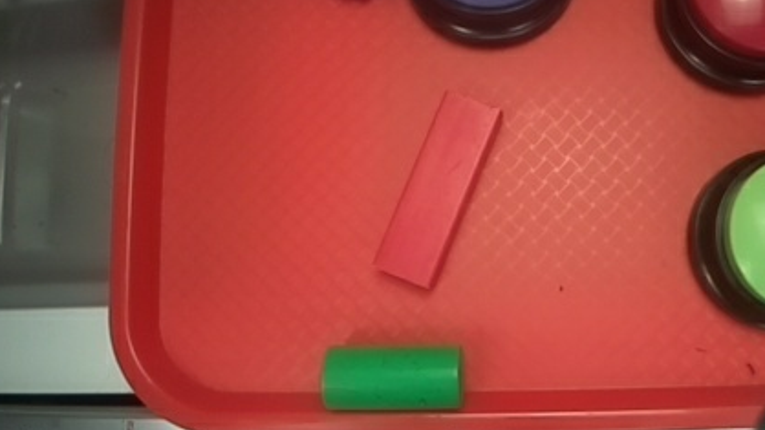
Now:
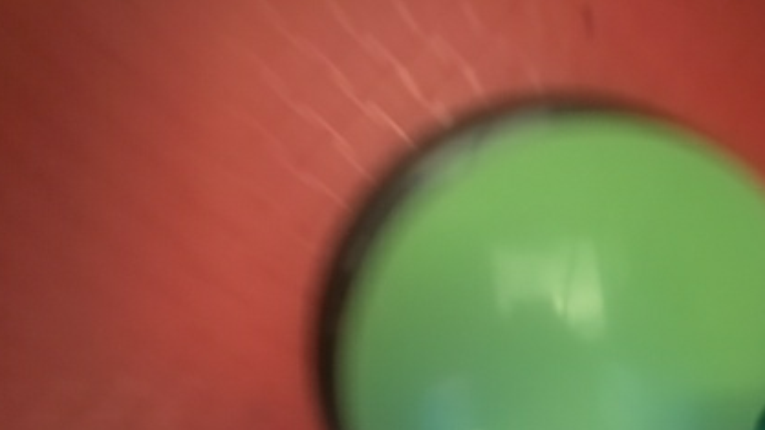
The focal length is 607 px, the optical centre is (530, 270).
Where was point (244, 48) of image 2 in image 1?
[662, 136]
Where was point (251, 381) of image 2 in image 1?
[663, 254]
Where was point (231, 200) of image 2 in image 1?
[658, 189]
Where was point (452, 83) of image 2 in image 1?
[734, 148]
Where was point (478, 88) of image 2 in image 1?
[743, 150]
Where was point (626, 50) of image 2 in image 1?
out of view
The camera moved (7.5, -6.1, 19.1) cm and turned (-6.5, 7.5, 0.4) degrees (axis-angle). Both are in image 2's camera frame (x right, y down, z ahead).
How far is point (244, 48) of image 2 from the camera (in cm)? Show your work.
Same point in image 1: (662, 136)
Lens distortion: too large to triangulate
Estimated depth: about 10.1 cm
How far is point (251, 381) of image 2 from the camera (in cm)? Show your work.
Same point in image 1: (663, 254)
Lens distortion: small
Corrected for the turn = (663, 254) rotated by (6.5, -7.5, -0.4) degrees = (582, 185)
Parallax in x = 582 - 251 = 331 px
Pixels from centre = 582 - 530 = 52 px
Depth = (focal length * move right - pixels from centre * move ahead) / parallax = (607 * 7.5 - 52 * 19.1) / 331 = (4552.5 - 993.2) / 331 = 3559.3 / 331 = 10.8 cm
